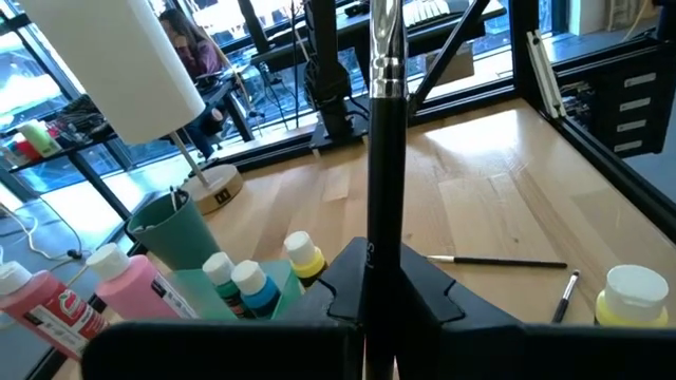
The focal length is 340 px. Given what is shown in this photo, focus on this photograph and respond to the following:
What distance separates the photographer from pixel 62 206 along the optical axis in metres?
3.684

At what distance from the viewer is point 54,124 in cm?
227.0

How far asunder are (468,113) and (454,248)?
35.5cm

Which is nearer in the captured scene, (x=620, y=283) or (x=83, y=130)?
(x=620, y=283)

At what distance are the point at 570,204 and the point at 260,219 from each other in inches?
17.63

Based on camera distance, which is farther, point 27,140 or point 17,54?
point 17,54

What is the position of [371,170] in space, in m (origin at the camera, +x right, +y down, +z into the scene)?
(0.007, -0.005, 0.077)

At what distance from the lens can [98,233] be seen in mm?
2840

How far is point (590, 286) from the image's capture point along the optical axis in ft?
0.998

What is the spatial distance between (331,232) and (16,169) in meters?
2.724

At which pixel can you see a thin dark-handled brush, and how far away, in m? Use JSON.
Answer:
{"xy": [382, 158], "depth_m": 0.075}

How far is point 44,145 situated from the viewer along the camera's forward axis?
2127 millimetres

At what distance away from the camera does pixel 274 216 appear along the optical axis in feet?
1.882

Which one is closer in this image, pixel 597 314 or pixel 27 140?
pixel 597 314

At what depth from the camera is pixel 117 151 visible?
3.945 metres

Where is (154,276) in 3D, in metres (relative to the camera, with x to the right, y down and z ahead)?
(-0.177, 0.079, 0.323)

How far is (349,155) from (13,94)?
4318 millimetres

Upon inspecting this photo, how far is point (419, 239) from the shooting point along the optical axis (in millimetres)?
421
